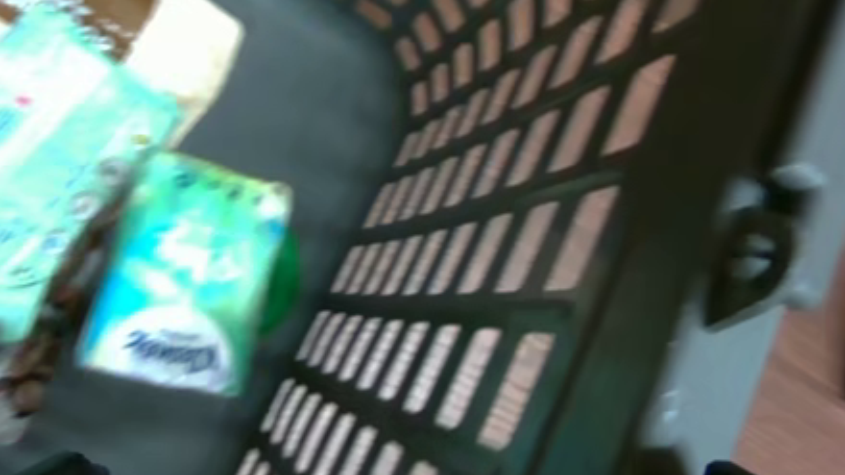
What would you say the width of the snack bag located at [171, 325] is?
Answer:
Looks like 5.0 cm.
